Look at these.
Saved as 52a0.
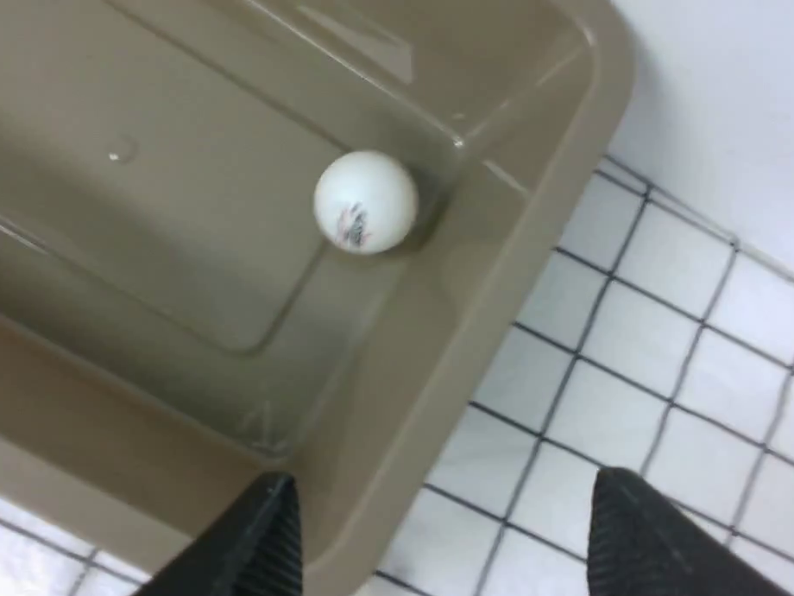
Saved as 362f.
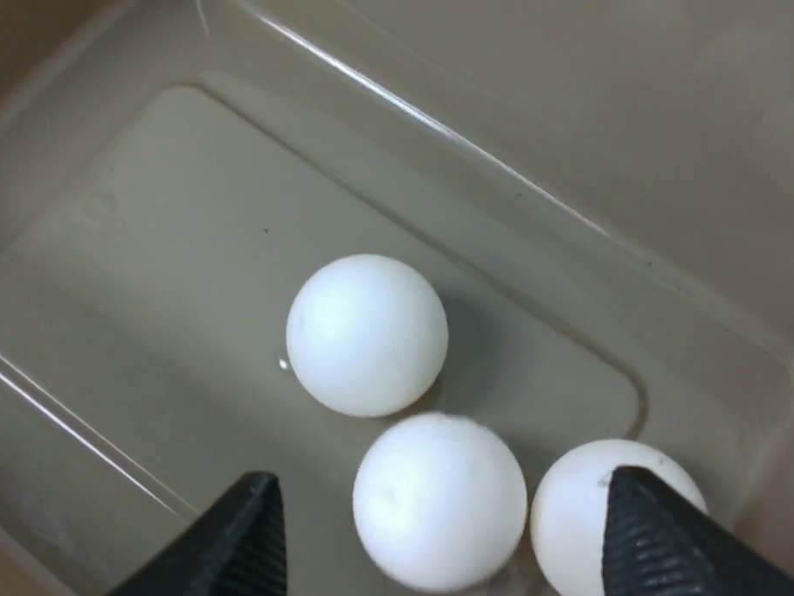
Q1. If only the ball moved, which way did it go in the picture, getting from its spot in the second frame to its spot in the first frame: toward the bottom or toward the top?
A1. toward the top

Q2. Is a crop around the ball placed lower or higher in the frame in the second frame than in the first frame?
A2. lower

